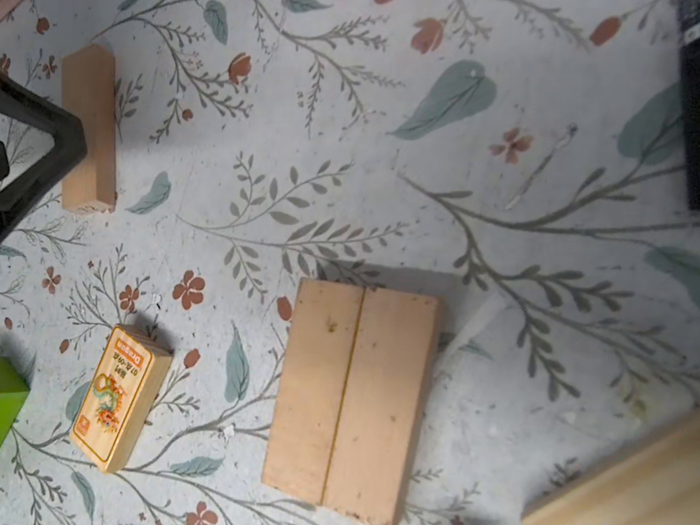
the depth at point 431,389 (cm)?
19 centimetres
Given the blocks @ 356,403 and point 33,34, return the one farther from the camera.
point 33,34
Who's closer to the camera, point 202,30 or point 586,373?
point 586,373
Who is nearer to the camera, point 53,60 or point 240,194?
point 240,194
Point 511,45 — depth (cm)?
21 centimetres
